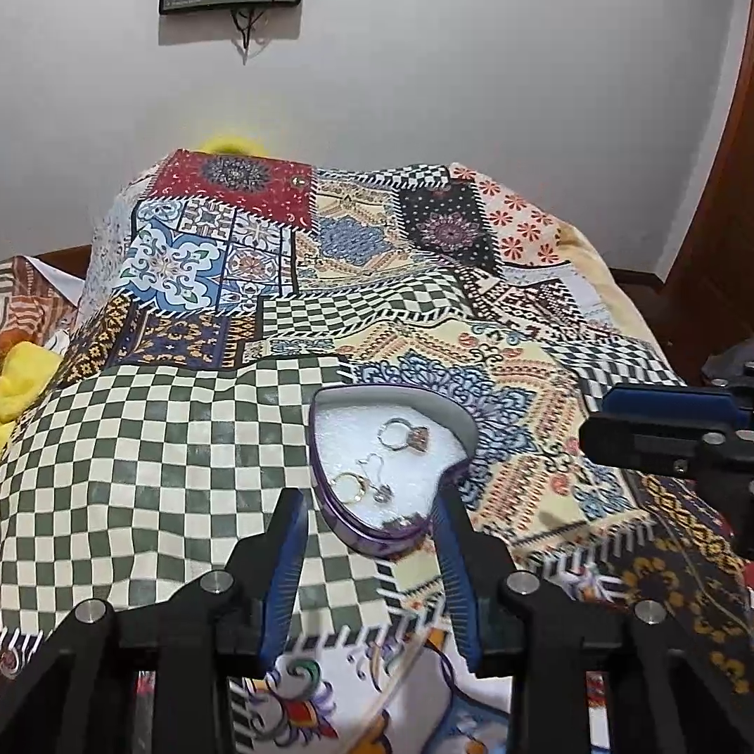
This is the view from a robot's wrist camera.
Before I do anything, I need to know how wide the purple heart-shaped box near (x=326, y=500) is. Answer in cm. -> 7.9cm
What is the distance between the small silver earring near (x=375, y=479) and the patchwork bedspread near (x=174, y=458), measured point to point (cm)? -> 11.8cm
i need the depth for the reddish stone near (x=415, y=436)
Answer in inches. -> 9.8in
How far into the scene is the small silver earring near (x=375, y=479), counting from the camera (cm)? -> 23.2cm
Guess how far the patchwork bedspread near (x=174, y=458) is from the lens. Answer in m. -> 0.233m
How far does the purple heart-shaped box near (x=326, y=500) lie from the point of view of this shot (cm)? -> 21.9cm
